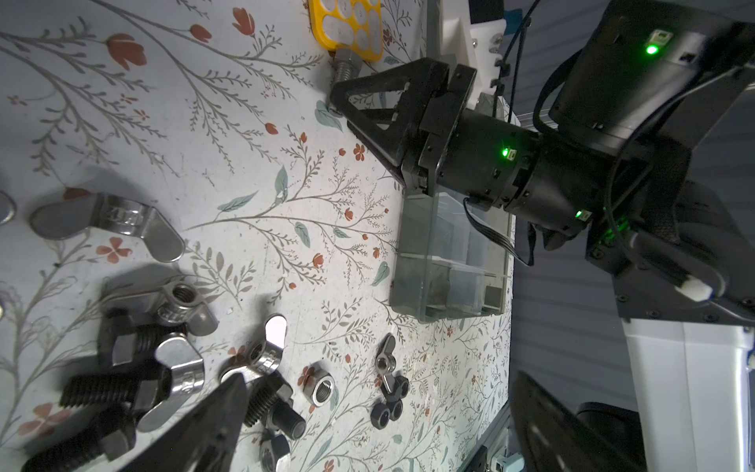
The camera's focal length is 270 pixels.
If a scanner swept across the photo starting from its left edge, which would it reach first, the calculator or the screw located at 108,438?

the screw

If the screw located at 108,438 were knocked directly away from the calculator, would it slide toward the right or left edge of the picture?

left

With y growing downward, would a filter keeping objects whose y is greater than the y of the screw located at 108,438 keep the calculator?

no

